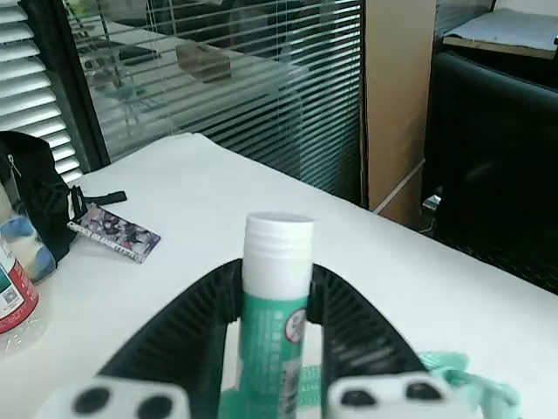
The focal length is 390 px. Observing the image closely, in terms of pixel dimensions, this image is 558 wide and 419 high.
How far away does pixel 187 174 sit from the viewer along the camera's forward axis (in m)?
0.680

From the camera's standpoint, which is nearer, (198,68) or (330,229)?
(330,229)

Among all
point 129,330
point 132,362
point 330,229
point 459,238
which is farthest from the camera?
point 459,238

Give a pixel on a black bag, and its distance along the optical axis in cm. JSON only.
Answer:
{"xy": [34, 196], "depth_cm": 43.5}

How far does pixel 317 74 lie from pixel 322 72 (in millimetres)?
24

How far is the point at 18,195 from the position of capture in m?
0.413

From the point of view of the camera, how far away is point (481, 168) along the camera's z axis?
577 millimetres

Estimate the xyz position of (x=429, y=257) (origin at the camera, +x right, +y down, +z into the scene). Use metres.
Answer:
(0.186, 0.063, 0.514)

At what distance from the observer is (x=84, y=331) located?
423 mm

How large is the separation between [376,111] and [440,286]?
0.866 meters

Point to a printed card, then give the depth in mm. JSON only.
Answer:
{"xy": [114, 231], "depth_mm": 502}

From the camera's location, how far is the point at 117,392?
0.075 meters

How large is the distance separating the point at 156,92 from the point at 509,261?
688mm

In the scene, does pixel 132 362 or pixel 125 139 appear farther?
pixel 125 139

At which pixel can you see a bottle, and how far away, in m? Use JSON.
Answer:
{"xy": [14, 292], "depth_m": 0.355}

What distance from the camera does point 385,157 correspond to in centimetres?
141.3

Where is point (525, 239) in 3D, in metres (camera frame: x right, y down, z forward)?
(0.355, 0.044, 0.587)

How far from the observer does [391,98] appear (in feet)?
4.237

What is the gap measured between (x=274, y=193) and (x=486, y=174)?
12.53 inches

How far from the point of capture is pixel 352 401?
77 mm

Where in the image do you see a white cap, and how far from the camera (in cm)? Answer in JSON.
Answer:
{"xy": [277, 233], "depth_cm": 12.1}
